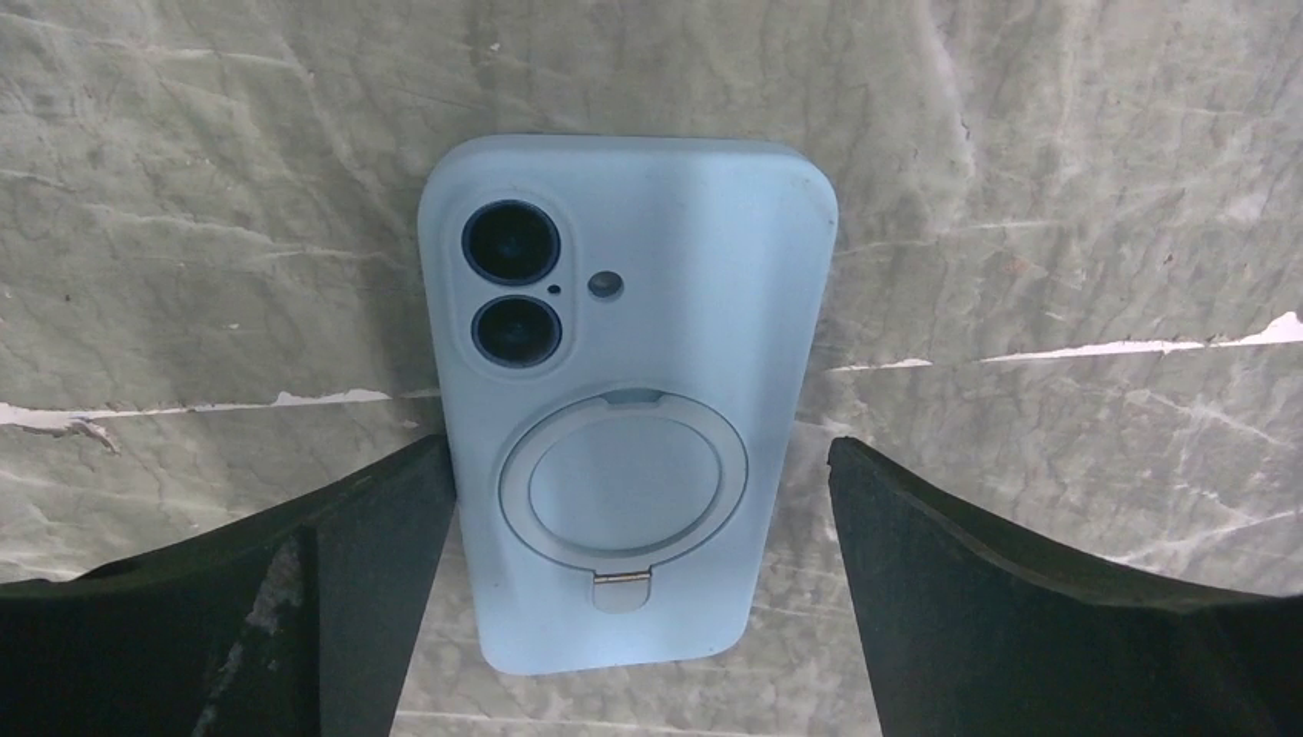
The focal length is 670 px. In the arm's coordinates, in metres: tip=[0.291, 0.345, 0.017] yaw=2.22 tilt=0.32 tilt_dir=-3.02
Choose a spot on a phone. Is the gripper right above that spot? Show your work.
Phone: at (626, 254)
Spot straight below the gripper: (637, 449)
Gap right in the image ≈ -0.002 m
Gap up in the image ≈ 0.049 m
Image right, in the arm's axes = (cos(yaw), sin(yaw)) = (cos(2.22), sin(2.22)) = (-0.605, 0.797)
Image up, in the arm's axes = (-sin(yaw), cos(yaw)) = (-0.797, -0.605)
Move = gap right × image right + gap up × image up = -0.002 × (-0.605, 0.797) + 0.049 × (-0.797, -0.605) = (-0.038, -0.031) m
New position = tip + move = (0.291, 0.345) + (-0.038, -0.031) = (0.253, 0.314) m
Length of the move = √((-0.038)² + (-0.031)²) = 0.049 m
Lined up (within 0.02 m)? 0.049 ≥ 0.02, so no
